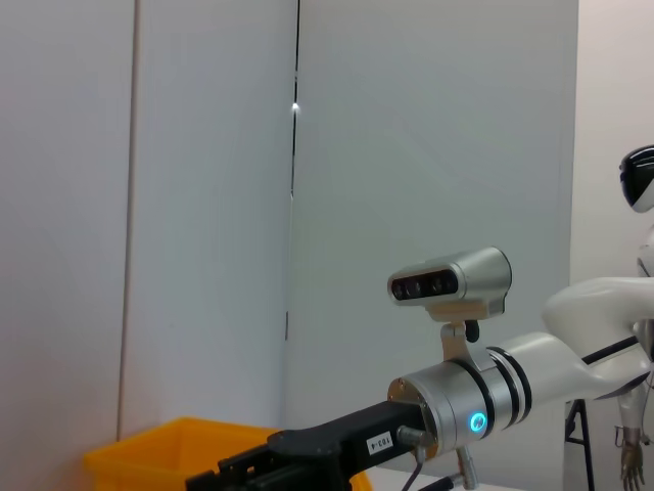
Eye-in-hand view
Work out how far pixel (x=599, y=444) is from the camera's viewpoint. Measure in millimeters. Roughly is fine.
2521
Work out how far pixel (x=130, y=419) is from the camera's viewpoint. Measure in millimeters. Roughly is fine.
593
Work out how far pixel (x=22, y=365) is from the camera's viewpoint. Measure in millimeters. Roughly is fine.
465
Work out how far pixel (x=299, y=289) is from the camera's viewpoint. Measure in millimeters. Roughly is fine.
971
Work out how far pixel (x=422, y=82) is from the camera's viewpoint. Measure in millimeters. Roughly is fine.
913
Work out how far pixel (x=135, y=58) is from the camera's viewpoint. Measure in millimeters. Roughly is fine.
559
